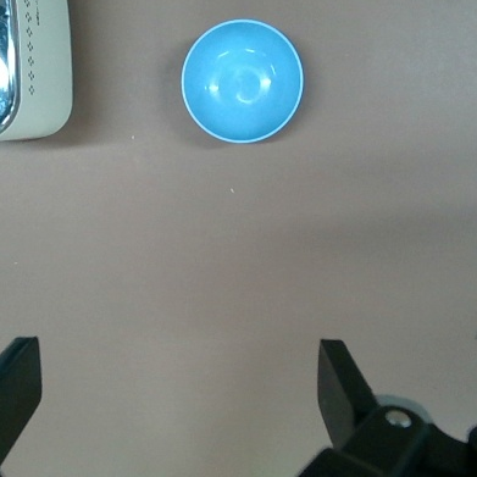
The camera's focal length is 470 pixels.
Getting the TCP in line with the blue bowl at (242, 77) takes 2 inches right and 6 inches up.
As far as I can tell, the blue bowl is 22 inches from the camera.
